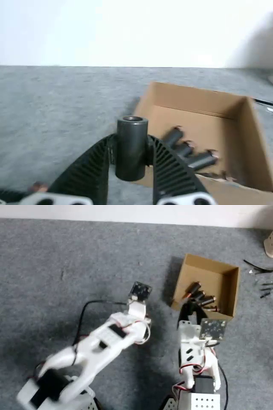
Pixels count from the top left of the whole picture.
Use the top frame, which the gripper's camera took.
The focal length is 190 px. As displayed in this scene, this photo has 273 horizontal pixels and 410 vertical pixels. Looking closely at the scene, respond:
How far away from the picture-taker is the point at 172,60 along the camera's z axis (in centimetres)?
46.1

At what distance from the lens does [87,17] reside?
403 millimetres

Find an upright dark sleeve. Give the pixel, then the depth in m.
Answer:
(132, 149), 0.115 m

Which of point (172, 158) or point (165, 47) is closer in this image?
point (172, 158)

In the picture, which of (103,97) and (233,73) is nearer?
(103,97)

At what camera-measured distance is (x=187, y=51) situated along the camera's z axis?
0.448 metres

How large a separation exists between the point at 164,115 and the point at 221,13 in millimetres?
260

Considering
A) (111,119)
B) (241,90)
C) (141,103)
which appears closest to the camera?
(141,103)

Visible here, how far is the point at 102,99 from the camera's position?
35.1cm

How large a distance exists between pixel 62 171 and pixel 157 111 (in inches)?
6.59

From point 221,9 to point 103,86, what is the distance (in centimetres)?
29.1

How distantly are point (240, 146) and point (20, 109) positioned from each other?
1.148ft

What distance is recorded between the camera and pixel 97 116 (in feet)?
1.025

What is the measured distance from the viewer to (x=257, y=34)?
16.95 inches

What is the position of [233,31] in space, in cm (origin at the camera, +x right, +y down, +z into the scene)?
(20.2, -15.7, 42.6)

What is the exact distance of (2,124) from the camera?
0.295 metres

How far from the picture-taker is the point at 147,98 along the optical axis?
287mm

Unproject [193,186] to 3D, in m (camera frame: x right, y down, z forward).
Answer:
(0.022, 0.036, 0.083)
